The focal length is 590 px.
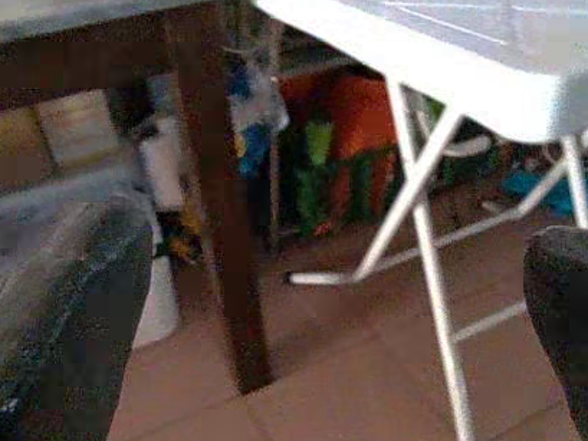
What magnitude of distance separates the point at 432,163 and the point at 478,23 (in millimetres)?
375

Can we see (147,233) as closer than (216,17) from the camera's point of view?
Yes

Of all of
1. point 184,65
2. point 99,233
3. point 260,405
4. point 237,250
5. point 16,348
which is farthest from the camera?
point 260,405

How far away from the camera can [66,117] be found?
1163 mm

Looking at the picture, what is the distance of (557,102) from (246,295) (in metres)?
0.656

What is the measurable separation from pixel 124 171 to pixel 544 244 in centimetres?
116.8

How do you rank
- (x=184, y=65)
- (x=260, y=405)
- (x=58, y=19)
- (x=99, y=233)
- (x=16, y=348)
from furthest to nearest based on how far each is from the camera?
1. (x=260, y=405)
2. (x=184, y=65)
3. (x=58, y=19)
4. (x=99, y=233)
5. (x=16, y=348)

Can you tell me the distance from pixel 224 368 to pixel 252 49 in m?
0.602

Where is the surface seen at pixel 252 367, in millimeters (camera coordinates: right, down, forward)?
(-73, 258, 1047)

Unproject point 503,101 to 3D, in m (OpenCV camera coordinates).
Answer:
(0.143, -0.081, 0.394)

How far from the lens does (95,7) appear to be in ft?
1.982

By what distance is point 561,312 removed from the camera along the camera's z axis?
0.092 m

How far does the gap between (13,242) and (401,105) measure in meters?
0.721

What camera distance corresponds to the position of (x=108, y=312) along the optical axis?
8.1cm

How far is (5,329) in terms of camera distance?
66 millimetres

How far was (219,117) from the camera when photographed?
2.476 ft

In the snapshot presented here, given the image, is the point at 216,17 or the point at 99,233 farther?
the point at 216,17

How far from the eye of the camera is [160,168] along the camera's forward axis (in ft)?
3.835

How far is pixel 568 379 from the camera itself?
8.9 centimetres

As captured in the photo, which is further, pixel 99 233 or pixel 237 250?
pixel 237 250

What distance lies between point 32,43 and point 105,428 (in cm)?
60.5

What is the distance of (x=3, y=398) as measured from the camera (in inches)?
2.32

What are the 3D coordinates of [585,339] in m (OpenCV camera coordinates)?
(0.042, 0.017, 0.085)
